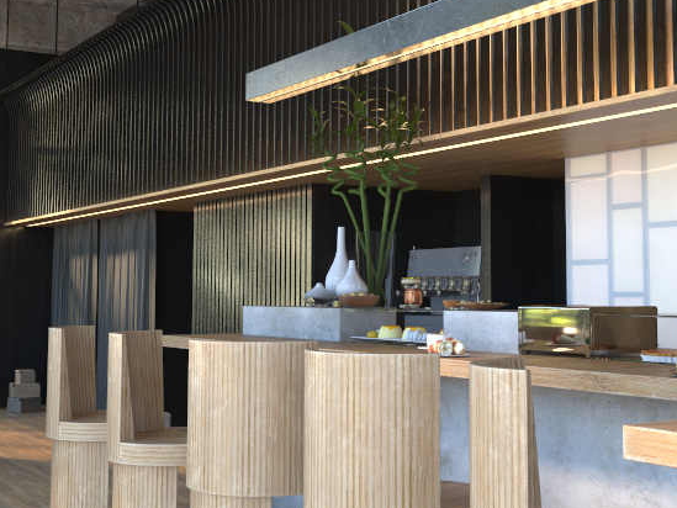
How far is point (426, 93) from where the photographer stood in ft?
18.3

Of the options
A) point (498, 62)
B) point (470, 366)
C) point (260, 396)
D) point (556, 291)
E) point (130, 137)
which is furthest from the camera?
point (130, 137)

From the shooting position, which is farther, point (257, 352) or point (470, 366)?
point (257, 352)

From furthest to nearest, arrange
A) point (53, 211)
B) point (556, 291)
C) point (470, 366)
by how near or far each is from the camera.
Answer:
point (53, 211) > point (556, 291) > point (470, 366)

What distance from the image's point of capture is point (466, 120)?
17.1 ft

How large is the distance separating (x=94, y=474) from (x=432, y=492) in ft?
8.07

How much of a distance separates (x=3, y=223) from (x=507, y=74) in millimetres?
8881

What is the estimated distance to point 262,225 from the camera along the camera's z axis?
823 cm

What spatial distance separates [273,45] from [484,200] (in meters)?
1.70

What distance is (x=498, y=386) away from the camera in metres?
2.25

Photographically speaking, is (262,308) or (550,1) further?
(262,308)

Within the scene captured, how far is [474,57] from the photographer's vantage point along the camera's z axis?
5.23 m

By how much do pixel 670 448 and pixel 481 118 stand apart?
3505mm

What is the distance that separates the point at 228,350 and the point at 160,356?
117 cm

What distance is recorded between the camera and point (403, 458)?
2782 millimetres

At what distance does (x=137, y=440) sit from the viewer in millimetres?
4231

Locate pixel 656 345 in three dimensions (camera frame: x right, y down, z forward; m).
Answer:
(0.99, 0.29, 3.37)

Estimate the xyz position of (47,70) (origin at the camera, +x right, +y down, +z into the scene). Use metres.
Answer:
(-2.90, -1.83, 11.00)

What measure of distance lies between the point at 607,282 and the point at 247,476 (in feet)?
9.69

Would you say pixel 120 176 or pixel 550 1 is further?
pixel 120 176

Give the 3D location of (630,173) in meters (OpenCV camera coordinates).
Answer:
(1.54, -0.42, 5.68)

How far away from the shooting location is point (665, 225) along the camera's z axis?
17.9ft

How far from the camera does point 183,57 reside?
8.29 meters
